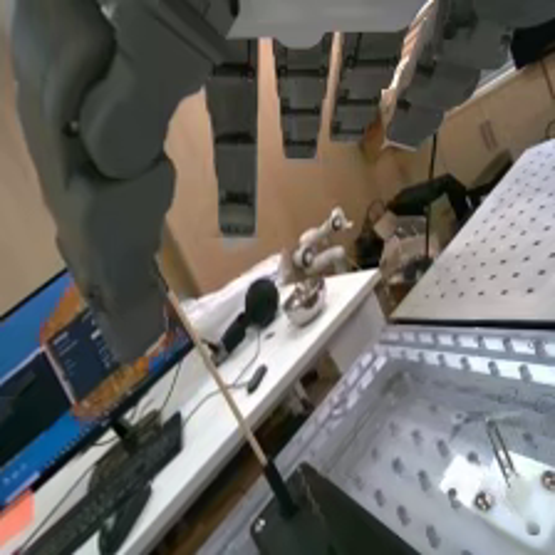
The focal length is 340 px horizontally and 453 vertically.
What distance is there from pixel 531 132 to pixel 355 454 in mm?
3218

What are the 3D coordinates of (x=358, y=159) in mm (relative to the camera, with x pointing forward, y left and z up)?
(3451, -781, 894)

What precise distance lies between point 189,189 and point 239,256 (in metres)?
0.524

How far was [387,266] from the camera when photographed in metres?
2.344

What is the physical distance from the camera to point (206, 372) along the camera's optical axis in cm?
100.9

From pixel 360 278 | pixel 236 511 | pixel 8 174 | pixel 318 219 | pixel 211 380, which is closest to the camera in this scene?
pixel 236 511

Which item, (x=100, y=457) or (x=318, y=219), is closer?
(x=100, y=457)

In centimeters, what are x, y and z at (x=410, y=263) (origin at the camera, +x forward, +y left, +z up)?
(216.2, -82.2, 6.0)

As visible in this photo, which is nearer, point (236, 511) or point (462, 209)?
point (236, 511)

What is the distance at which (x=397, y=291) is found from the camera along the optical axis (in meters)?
2.189

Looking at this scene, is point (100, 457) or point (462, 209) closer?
point (100, 457)

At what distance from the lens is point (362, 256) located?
3.387m

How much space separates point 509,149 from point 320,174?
1595 mm

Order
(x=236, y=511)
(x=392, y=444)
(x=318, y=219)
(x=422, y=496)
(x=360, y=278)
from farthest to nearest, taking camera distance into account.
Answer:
(x=318, y=219) > (x=360, y=278) > (x=236, y=511) > (x=392, y=444) > (x=422, y=496)

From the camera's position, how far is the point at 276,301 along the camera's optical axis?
1.016m

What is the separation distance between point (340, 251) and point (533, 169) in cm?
237.5

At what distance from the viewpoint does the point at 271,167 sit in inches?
117.49

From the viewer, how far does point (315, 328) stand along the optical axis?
2.510 ft

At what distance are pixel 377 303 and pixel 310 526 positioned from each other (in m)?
0.593

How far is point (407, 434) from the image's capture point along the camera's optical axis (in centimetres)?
27.9

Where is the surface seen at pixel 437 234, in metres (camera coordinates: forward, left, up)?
(2.241, -1.034, 0.211)

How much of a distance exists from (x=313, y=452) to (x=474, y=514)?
0.164 meters

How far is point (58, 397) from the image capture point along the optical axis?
0.860m
